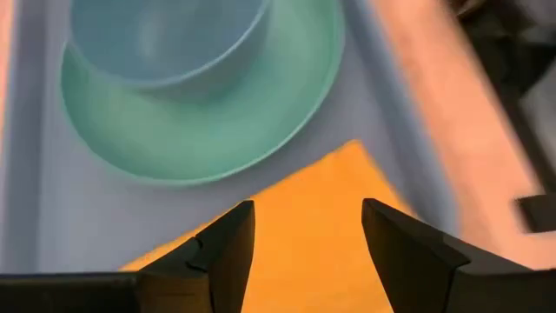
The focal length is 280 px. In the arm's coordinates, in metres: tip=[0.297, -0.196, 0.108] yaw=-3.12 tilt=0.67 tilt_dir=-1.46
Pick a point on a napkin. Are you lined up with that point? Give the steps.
Napkin: pixel (304, 252)
Spot straight below the gripper: (304, 230)
Gap right in the image ≈ 0.000 m
Gap up in the image ≈ -0.016 m
Image right, in the arm's axes = (cos(yaw), sin(yaw)) = (cos(-3.12), sin(-3.12)) = (-1.000, -0.022)
Image up, in the arm's axes = (-sin(yaw), cos(yaw)) = (0.022, -1.000)
Move = gap right × image right + gap up × image up = 0.000 × (-1.000, -0.022) + (-0.016) × (0.022, -1.000) = (0.000, 0.016) m
New position = tip + move = (0.297, -0.196) + (0.000, 0.016) = (0.297, -0.180) m
Distance to move = √(0.000² + 0.016²) = 0.016 m
Lined up (within 0.02 m)? 0.016 < 0.02, so yes
